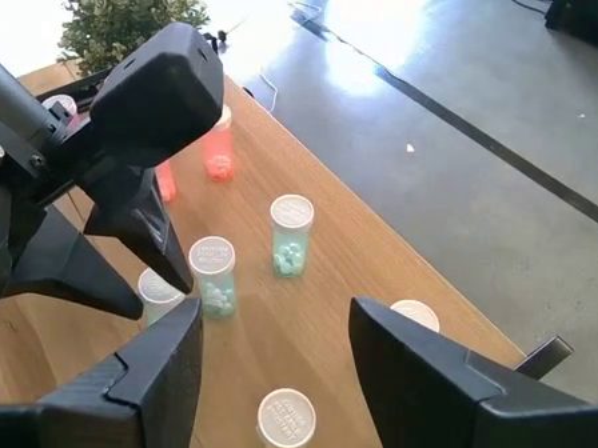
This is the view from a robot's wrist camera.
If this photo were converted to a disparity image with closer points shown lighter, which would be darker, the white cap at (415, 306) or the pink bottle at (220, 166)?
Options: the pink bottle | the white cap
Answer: the pink bottle
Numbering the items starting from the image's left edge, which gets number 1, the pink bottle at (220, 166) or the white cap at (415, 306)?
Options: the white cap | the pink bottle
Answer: the pink bottle
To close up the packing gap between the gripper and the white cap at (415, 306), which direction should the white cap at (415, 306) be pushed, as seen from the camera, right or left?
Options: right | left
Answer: left
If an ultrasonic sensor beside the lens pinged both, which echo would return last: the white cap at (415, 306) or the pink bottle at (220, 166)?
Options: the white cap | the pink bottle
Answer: the pink bottle
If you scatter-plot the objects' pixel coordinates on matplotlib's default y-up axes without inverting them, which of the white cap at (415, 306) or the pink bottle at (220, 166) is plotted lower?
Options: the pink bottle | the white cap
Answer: the pink bottle
